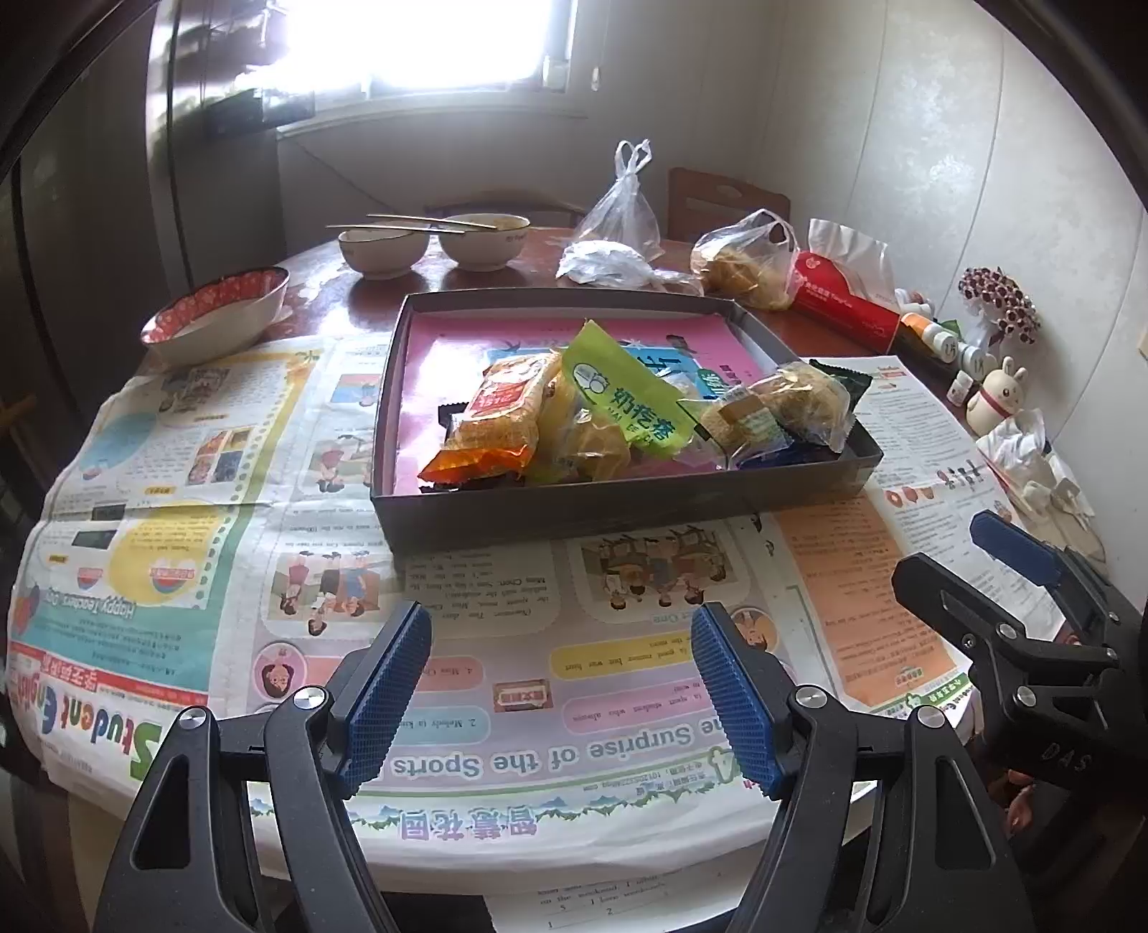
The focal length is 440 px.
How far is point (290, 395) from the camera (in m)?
0.28
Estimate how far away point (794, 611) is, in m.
0.20
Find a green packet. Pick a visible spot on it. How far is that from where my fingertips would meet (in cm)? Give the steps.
Where the fingertips would meet: at (564, 607), depth ≈ 13.1 cm
Green packet: at (615, 383), depth ≈ 21.9 cm
Ahead = object depth - fingertip depth = 21.9 - 13.1 = 8.8 cm
Right of the fingertips ≈ 2.6 cm
Down from the fingertips ≈ -9.0 cm
Distance = √(ahead² + right² + down²) = √(8.8² + 2.6² + (-9.0)²) = 12.9 cm
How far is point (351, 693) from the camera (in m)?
0.07
